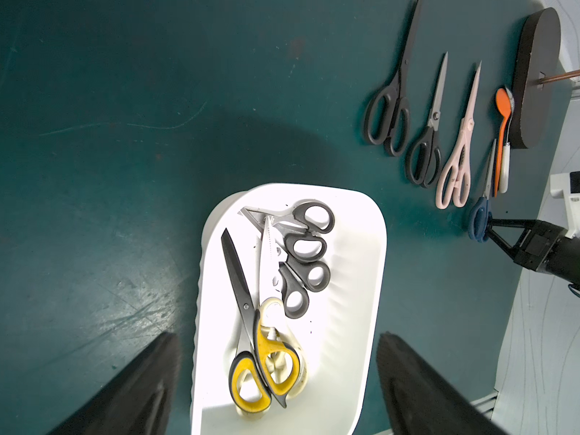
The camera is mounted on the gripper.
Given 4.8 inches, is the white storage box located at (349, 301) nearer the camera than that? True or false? False
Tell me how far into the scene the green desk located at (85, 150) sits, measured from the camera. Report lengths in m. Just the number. 0.154
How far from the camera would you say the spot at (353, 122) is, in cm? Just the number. 26.7
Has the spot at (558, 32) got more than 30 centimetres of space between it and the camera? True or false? True
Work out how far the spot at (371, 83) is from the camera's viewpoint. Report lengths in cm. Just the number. 27.1
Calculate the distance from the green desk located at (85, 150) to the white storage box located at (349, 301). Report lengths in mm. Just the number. 247
